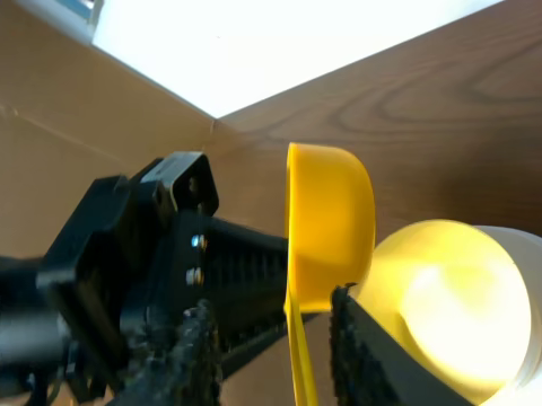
For the surface at [229, 250] and the surface at [78, 174], whose distance to the camera is larger? the surface at [78, 174]
please estimate depth for the surface at [320, 132]
Report lengths in cm. 56 cm
Report the depth value at the surface at [228, 82]. Report lengths in cm. 78 cm
Can you estimate how far the surface at [411, 152] is from the surface at [78, 174]? Report lengths in cm. 73 cm
Based on this photo, what's the distance between the surface at [229, 250] and the surface at [393, 291]? Report lengths in cm. 17 cm
